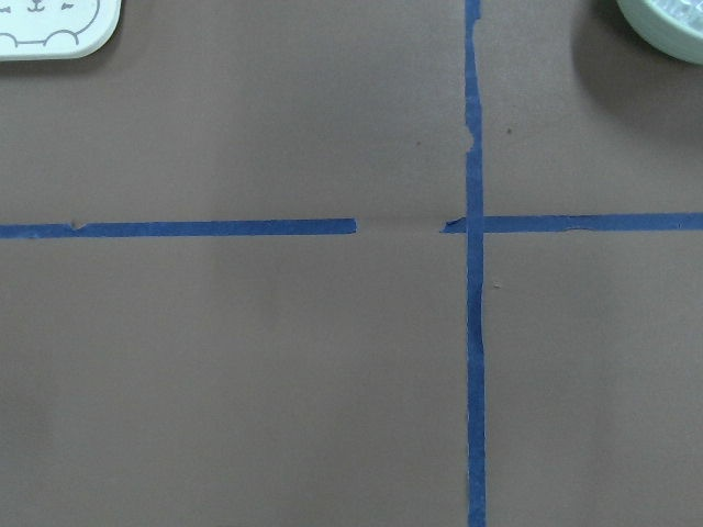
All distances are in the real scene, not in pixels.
how far the spot at (122, 273) from the spot at (553, 316)
10.8 in
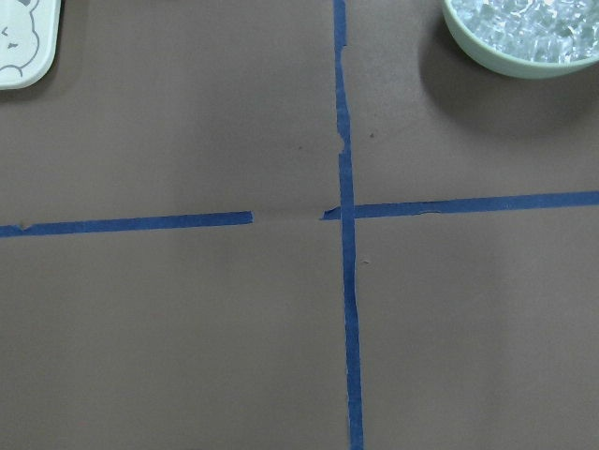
how far the spot at (171, 85) from the spot at (230, 330)
8.0 in
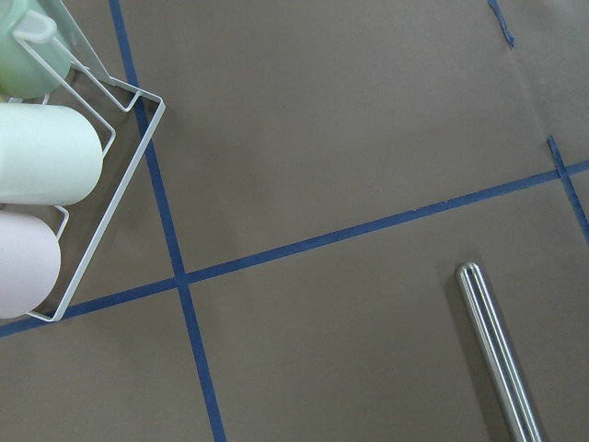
how far the spot at (502, 320) from the spot at (476, 144)
7.0 in
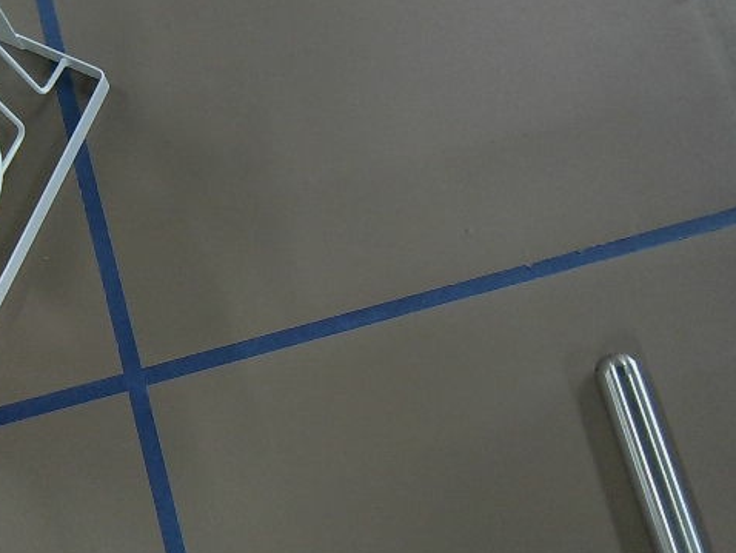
how far the spot at (25, 427) from the spot at (727, 455)
15.5 in
